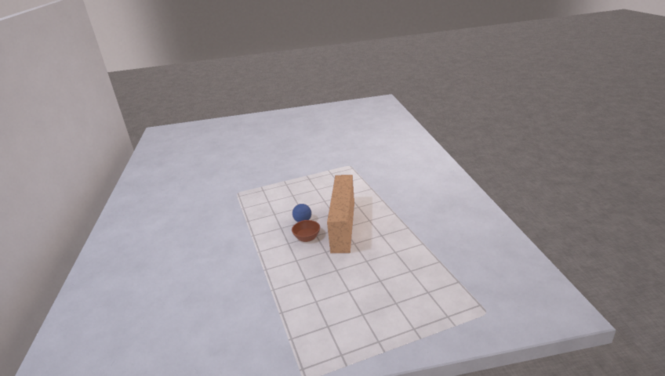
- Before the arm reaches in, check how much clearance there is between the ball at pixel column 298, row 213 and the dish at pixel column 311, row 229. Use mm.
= 6
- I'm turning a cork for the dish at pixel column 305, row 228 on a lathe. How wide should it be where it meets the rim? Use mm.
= 51
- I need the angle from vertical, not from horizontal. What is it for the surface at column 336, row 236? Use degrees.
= 0
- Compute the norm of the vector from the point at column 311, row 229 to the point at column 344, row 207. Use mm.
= 100
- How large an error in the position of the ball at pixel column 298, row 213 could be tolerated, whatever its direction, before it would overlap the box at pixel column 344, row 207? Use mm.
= 46
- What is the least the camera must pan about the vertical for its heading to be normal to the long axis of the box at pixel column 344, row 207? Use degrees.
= 85
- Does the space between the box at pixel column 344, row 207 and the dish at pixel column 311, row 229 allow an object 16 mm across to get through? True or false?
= true
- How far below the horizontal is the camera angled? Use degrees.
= 30
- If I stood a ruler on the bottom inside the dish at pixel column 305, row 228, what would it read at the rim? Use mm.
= 14
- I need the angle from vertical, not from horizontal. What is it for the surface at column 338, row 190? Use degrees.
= 90
